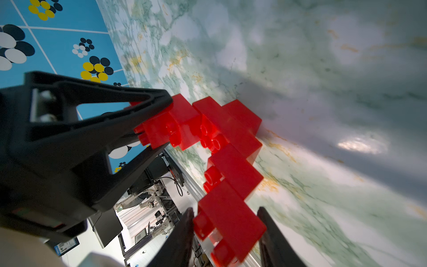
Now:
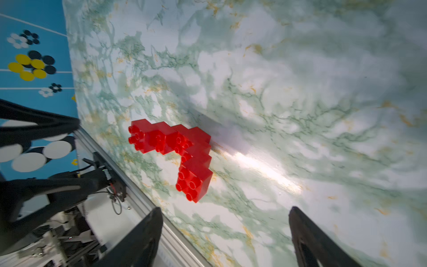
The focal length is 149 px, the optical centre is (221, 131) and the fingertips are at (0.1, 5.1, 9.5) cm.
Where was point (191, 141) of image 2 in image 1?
[223, 136]
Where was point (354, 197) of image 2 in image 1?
out of view
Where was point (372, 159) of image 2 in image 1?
out of view
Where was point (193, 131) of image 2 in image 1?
[229, 111]
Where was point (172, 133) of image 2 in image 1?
[194, 117]
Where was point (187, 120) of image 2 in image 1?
[220, 98]
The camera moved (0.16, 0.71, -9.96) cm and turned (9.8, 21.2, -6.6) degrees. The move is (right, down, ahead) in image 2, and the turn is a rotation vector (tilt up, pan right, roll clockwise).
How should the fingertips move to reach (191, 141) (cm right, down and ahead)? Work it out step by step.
In image 1: (223, 136)
Lens distortion: small
Corrected for the turn = (223, 136) rotated by (-9.8, -21.2, 6.6) degrees = (163, 160)
Shift in x = 163 - 191 = -28 px
Pixels from centre = 163 - 221 = -58 px
Depth = (focal length * move right - pixels from centre * move ahead) / shift = (149 * 0.16 - (-58) * (-9.96)) / (-28) = (23.84 - 577.68) / (-28) = -553.84 / (-28) = 19.8 cm
Right of the camera = (x - centre x) * depth / focal length = (191 - 221) * 19.8 / 149 = -4.0 cm
Down from the camera = (y - centre y) * depth / focal length = (141 - 131) * 19.8 / 149 = 1.3 cm
From the fingertips = (right, down, depth) - fingertips = (-4.0, 1.3, 19.8) - (0.1, 5.1, 9.5) = (-4.1, -3.8, 10.3) cm
Between the fingers? no
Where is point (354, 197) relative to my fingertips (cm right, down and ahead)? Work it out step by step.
In image 1: out of view, so can't triangulate
Depth by eye: about 14.7 cm
Right of the camera: about 13.1 cm
Down from the camera: about 6.2 cm
From the fingertips = (right, down, depth) - fingertips = (13.1, 6.2, 14.7) - (0.1, 5.1, 9.5) = (13.0, 1.1, 5.2) cm
Between the fingers? no
